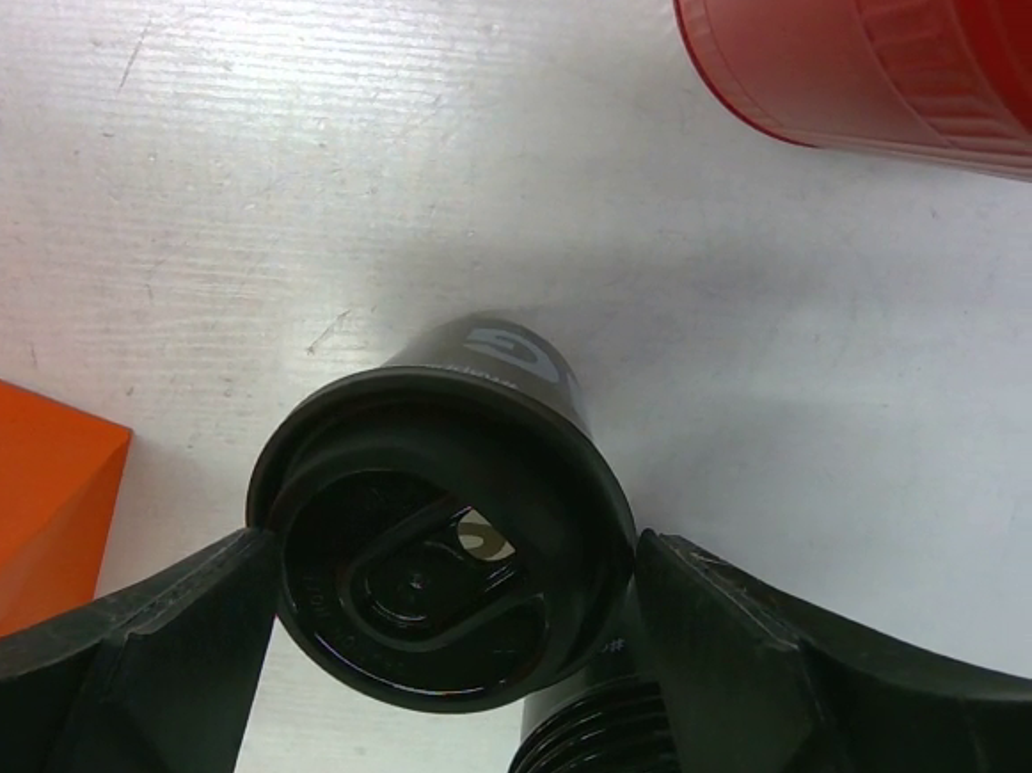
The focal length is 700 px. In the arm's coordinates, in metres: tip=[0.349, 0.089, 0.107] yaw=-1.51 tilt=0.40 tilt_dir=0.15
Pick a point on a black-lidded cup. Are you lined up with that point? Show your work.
Black-lidded cup: pixel (437, 496)
Spot straight below the gripper: (446, 506)
Gap right in the picture ≈ -0.002 m
Gap up in the picture ≈ 0.005 m
Picture right, in the arm's axes = (cos(yaw), sin(yaw)) = (cos(-1.51), sin(-1.51)) = (0.061, -0.998)
Picture up, in the arm's axes = (-sin(yaw), cos(yaw)) = (0.998, 0.061)
Move = gap right × picture right + gap up × picture up = -0.002 × (0.061, -0.998) + 0.005 × (0.998, 0.061) = (0.005, 0.002) m
New position = tip + move = (0.349, 0.089) + (0.005, 0.002) = (0.354, 0.091) m
Distance to move = √(0.005² + 0.002²) = 0.005 m
Lined up (within 0.02 m)? 0.005 < 0.02, so yes
